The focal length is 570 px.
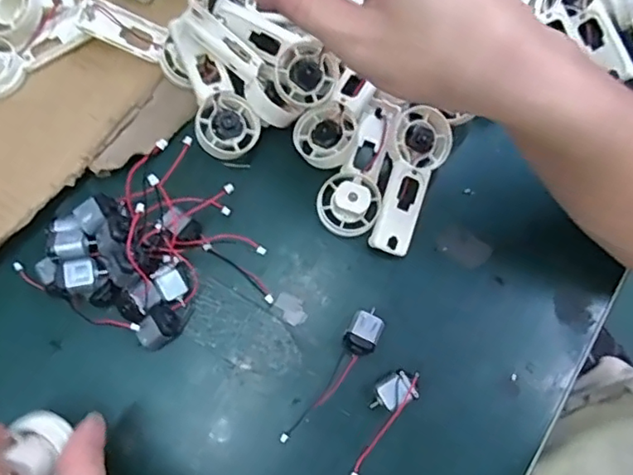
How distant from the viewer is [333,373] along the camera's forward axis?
1.134 ft

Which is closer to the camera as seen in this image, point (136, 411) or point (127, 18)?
point (136, 411)

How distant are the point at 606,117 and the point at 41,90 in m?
0.326

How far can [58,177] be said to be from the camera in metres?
0.349

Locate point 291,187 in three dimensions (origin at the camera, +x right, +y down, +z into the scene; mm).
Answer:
(-17, -32, 373)

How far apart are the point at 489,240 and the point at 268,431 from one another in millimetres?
184

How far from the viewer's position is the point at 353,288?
363 millimetres

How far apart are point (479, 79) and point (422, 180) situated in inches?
5.04

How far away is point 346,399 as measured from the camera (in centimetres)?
34.1

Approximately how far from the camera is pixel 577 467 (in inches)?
13.56

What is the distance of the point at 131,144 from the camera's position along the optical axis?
14.47 inches

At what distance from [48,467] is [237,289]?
0.144m

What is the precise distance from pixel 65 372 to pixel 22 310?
0.049m

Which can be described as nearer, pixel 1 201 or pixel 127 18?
pixel 1 201

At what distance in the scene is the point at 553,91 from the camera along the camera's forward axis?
245mm

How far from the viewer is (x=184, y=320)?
1.147 ft

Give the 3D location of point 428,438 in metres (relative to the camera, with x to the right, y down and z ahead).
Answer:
(0.066, 0.119, 0.343)

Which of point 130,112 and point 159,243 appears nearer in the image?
point 159,243

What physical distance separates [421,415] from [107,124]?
0.882ft

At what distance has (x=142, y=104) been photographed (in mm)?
377

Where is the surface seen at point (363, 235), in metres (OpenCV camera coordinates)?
(0.029, -0.001, 0.367)
